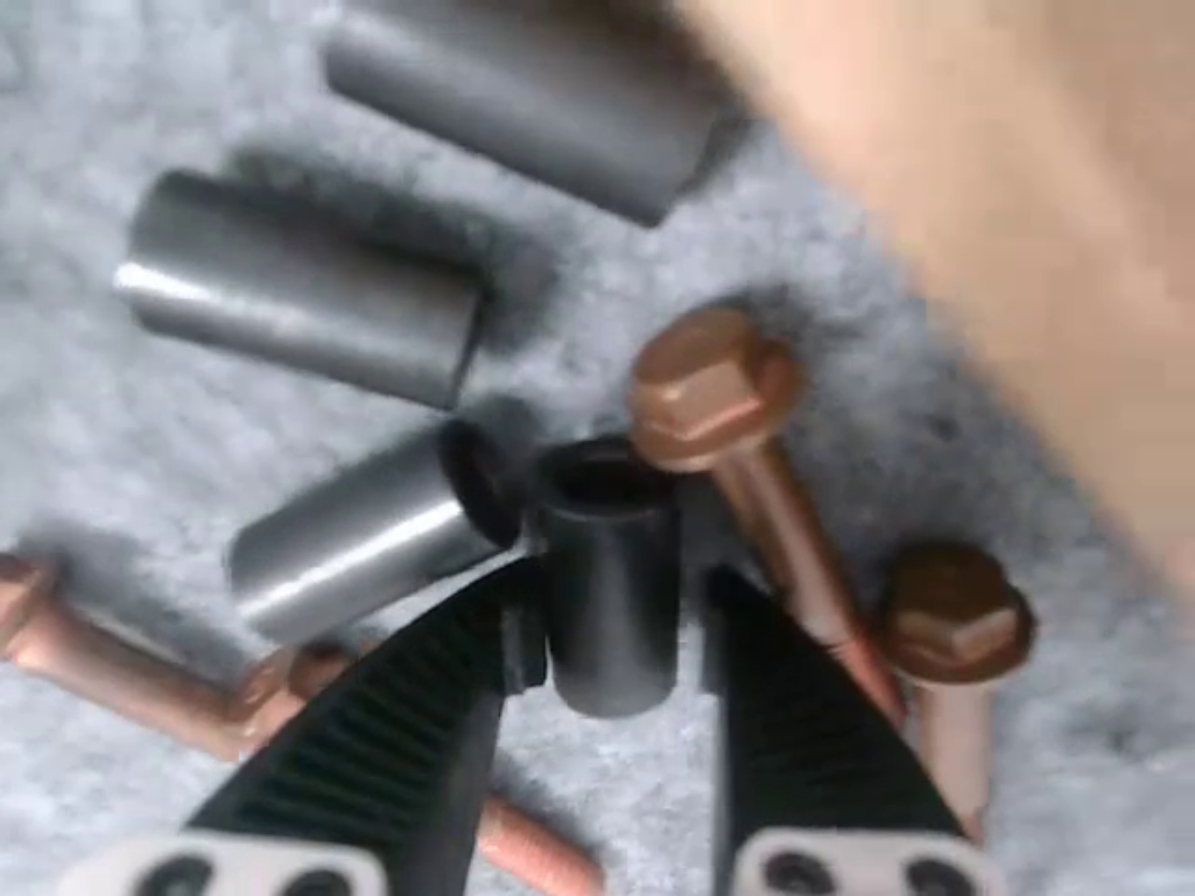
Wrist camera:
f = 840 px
Camera-to-black sleeve range (centimeters)? Leave out the unit.
Answer:
9.5
width check, the black sleeve vs 3 centimetres: is it wider
Answer:
no
